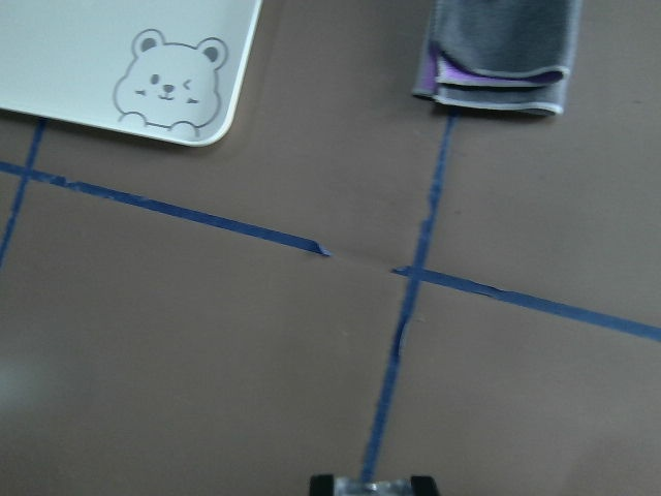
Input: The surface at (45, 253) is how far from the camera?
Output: 46.4 centimeters or so.
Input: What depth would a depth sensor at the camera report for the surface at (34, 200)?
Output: I'd say 47.3 centimeters.
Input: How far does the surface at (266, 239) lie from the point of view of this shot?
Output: Estimated at 42.6 centimeters.
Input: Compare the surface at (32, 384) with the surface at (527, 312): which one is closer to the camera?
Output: Looks like the surface at (527, 312).
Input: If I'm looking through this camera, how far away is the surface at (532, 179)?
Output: 39.2 centimeters from the camera.
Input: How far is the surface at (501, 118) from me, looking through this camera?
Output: That's 40.3 centimeters.
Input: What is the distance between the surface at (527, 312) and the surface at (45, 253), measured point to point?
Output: That's roughly 44.4 centimeters.
